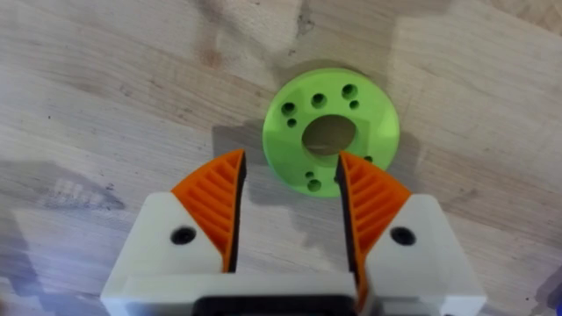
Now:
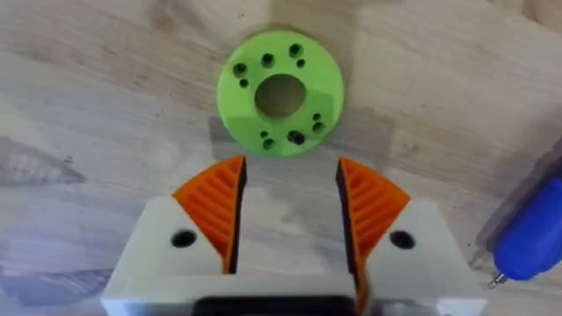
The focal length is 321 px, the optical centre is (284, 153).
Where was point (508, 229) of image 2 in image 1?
out of view
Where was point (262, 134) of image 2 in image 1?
[308, 175]
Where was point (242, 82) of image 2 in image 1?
[290, 121]
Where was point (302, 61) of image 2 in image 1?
[356, 102]
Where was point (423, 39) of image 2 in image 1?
[491, 79]
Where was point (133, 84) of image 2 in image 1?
[177, 117]
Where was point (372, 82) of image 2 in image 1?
[430, 122]
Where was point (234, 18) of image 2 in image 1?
[285, 54]
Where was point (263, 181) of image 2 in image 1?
[303, 219]
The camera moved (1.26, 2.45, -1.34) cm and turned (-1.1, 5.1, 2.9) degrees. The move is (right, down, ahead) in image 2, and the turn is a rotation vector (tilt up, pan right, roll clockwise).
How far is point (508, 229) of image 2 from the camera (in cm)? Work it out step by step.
In image 1: out of view, so can't triangulate
Depth by eye: about 31.2 cm
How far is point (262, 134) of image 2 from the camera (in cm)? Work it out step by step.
In image 1: (308, 175)
Lens distortion: small
With the camera's turn undone = (308, 175) rotated by (1.1, -5.1, -2.9) degrees = (280, 168)
Shift in y = 168 - 134 = 34 px
Pixels from centre = 168 - 153 = 15 px
Depth = (focal length * move down - pixels from centre * move ahead) / shift = (321 * 2.45 - 15 * (-1.34)) / 34 = (786.45 - (-20.1)) / 34 = 806.55 / 34 = 23.7 cm
